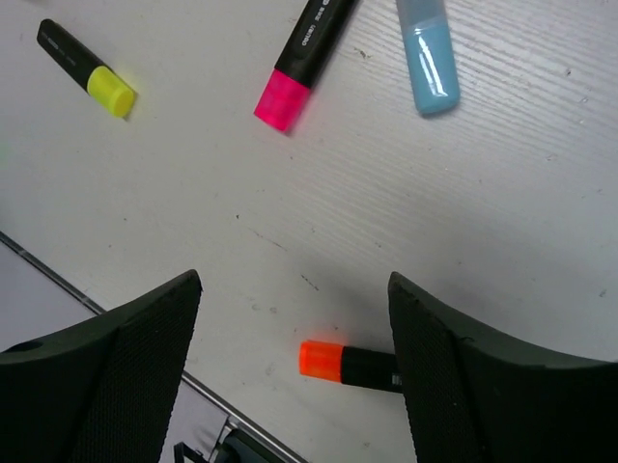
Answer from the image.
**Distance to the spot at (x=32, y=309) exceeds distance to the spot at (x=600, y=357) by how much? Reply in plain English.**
Something like 19.5 centimetres.

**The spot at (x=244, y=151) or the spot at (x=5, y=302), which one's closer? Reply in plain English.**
The spot at (x=244, y=151) sits closer.

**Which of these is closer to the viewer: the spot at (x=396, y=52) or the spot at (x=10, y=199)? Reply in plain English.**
Going with the spot at (x=396, y=52).

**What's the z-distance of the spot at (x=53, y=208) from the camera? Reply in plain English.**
Maybe 36.4 centimetres.

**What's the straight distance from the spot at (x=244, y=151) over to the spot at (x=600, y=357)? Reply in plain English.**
About 25.4 centimetres.

